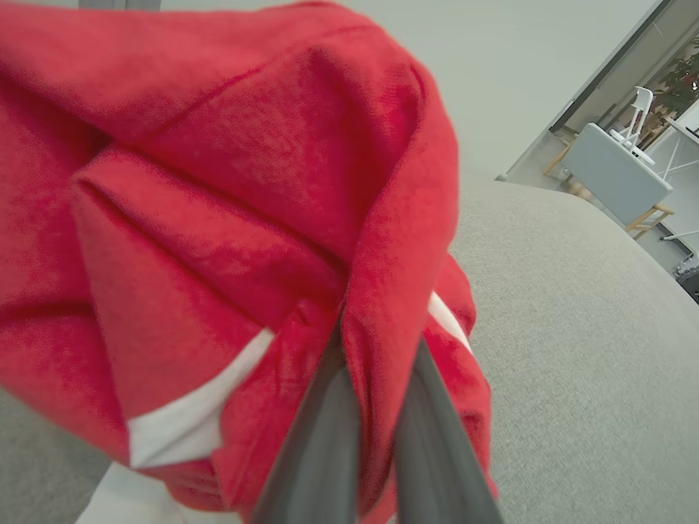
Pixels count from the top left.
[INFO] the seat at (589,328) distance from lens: 0.357 m
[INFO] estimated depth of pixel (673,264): 2.449 m
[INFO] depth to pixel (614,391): 0.304 m
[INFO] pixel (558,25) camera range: 0.695 m
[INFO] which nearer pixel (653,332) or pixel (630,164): pixel (653,332)
